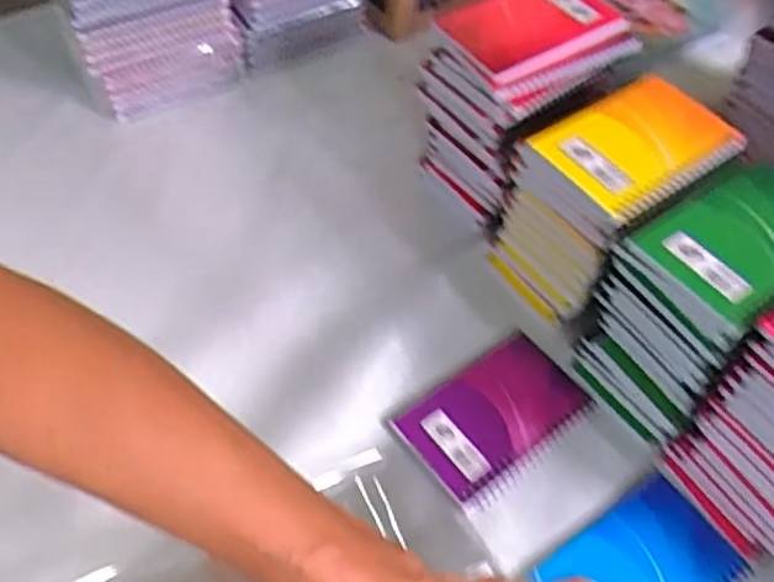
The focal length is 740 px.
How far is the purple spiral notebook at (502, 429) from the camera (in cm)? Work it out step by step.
Edges: (425, 464), (552, 361)
Real size ≈ 12.0 cm
Apparent size = sqrt((552 - 425)^2 + (464 - 361)^2) = 164 px
Depth = focal length * real size / apparent size = 740 * 12.0 / 164 = 54.1 cm
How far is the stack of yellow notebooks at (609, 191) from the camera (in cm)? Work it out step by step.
Edges: (500, 277), (686, 93)
Real size ≈ 20.5 cm
Apparent size = sqrt((686 - 500)^2 + (277 - 93)^2) = 262 px
Depth = focal length * real size / apparent size = 740 * 20.5 / 262 = 57.9 cm
